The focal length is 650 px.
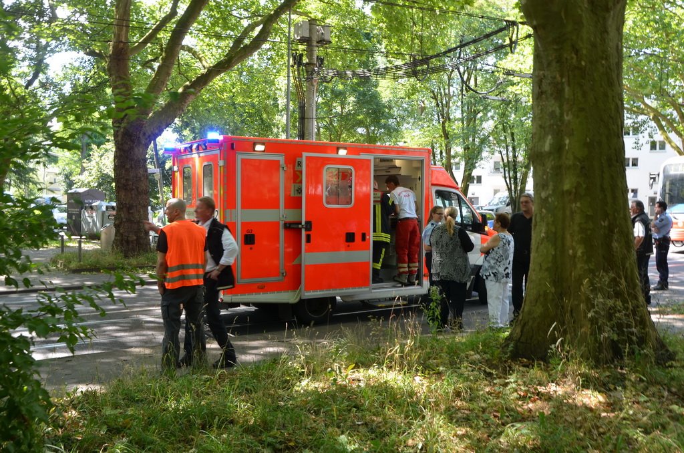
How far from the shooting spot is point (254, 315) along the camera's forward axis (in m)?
10.5

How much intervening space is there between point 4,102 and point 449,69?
33194mm

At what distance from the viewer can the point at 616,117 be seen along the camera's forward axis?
5.98 metres

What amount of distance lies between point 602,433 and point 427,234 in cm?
528

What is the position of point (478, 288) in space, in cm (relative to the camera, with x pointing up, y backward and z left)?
(-111, -1146, -242)

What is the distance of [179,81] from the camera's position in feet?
81.0

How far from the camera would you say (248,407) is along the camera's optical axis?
476cm

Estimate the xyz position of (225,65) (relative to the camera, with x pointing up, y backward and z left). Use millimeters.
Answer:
(4423, -17734, 3196)

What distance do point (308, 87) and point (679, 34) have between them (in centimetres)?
1494

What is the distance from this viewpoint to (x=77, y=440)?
160 inches

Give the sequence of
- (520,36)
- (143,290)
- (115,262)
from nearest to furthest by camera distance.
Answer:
(143,290) < (115,262) < (520,36)

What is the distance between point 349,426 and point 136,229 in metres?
14.2

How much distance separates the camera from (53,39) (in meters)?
18.4

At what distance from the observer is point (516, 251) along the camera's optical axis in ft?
28.4

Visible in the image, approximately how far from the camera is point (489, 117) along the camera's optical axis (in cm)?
3419

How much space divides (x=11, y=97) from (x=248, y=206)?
5.59 metres

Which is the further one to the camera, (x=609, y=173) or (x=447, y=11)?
(x=447, y=11)

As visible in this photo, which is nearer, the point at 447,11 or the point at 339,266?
the point at 339,266

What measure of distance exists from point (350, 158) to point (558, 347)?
4.71 m

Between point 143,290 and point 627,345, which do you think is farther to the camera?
point 143,290

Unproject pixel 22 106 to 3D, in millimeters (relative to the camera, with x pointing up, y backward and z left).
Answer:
(647, -3490, 1725)

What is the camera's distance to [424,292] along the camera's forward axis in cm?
1062

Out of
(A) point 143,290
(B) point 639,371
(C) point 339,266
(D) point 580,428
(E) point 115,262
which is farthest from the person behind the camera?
(E) point 115,262
